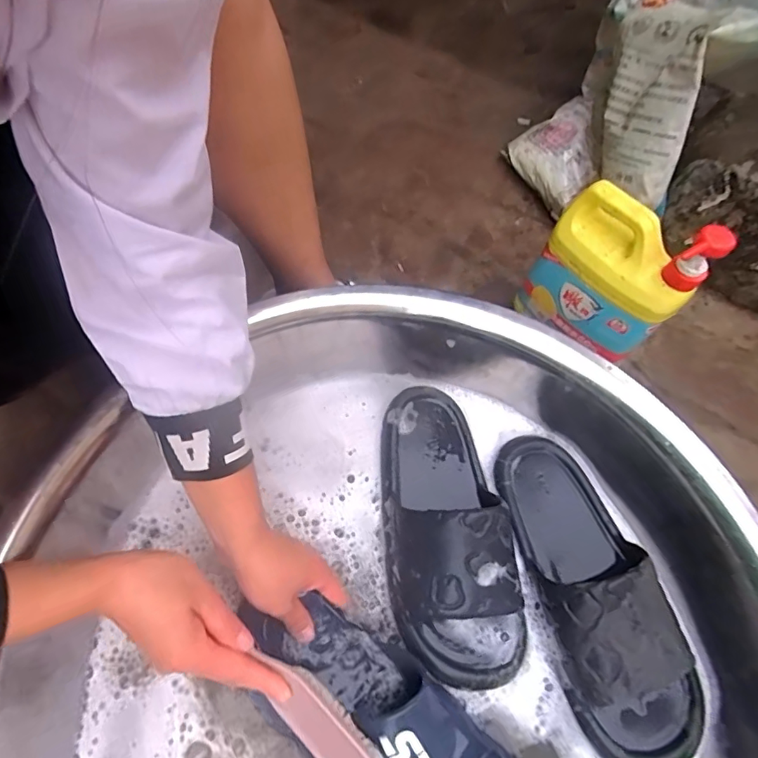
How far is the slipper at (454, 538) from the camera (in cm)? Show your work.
Opposite edges: (424, 387), (470, 689)
Actual size across the view ≈ 28.4 cm
Size in pixels = √((470 − 424)² + (689 − 387)²) = 305 px
Focal length ≈ 500 px
Distance = focal length × actual size / size in pixels = 500 × 28.4 / 305 = 46.6 cm
